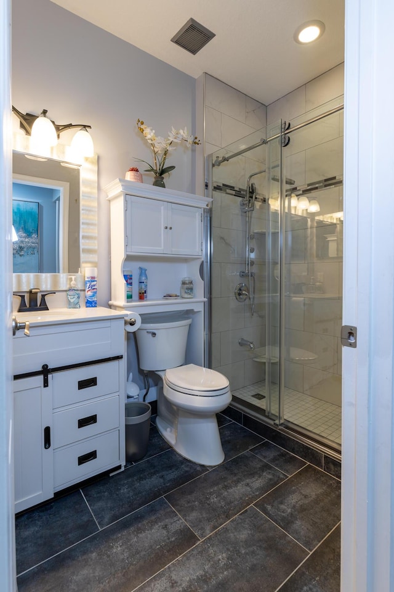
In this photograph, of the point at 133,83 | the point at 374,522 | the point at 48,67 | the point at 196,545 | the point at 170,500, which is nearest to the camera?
the point at 374,522

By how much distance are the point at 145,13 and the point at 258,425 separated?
2759 mm

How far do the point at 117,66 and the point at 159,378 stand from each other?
222cm

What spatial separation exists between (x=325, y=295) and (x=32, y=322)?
1996 millimetres

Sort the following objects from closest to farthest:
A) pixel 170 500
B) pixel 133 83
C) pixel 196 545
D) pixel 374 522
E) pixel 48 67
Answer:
1. pixel 374 522
2. pixel 196 545
3. pixel 170 500
4. pixel 48 67
5. pixel 133 83

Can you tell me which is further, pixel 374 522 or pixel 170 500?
pixel 170 500

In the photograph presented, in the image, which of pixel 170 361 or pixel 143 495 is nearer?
pixel 143 495

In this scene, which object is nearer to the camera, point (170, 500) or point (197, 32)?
point (170, 500)

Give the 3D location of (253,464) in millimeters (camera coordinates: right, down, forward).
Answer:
(327, 976, 1763)

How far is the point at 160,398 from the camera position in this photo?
2.18 m

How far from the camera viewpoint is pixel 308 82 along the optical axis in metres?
2.54

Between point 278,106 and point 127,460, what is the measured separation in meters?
3.14

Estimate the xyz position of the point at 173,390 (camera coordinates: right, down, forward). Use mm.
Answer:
(-139, 551, 1784)

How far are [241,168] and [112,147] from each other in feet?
3.28

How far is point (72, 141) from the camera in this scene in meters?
1.86

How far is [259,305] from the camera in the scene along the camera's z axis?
242cm

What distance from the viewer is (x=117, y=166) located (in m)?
2.12

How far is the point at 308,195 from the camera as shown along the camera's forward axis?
7.92 ft

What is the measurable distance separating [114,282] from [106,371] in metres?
0.66

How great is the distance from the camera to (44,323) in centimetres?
139

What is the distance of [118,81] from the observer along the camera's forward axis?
6.89 feet

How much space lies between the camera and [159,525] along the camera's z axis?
1336 mm

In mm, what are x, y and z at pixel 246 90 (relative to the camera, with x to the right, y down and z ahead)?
(438, -1809, 2686)
